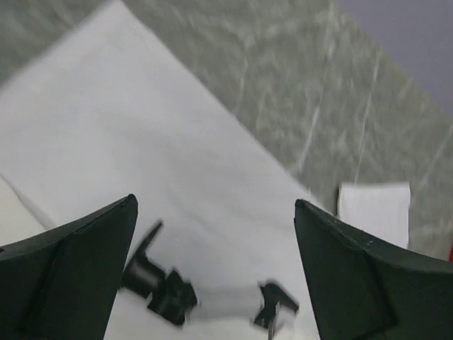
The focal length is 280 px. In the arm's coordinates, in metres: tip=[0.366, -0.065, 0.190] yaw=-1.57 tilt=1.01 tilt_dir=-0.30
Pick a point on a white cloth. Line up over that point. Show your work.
White cloth: pixel (106, 120)
Spot straight below the gripper: (151, 196)
Gap right in the picture ≈ -0.050 m
Gap up in the picture ≈ 0.079 m
Picture right, in the arm's axes = (cos(yaw), sin(yaw)) = (cos(-1.57), sin(-1.57)) = (0.001, -1.000)
Picture up, in the arm's axes = (-sin(yaw), cos(yaw)) = (1.000, 0.001)
Move = gap right × picture right + gap up × picture up = -0.050 × (0.001, -1.000) + 0.079 × (1.000, 0.001) = (0.079, 0.050) m
Target = tip + move = (0.366, -0.065) + (0.079, 0.050) = (0.445, -0.015) m
Length of the move = √(0.079² + 0.050²) = 0.093 m
Lined up before the move (within 0.02 m)? 0.093 ≥ 0.02, so no
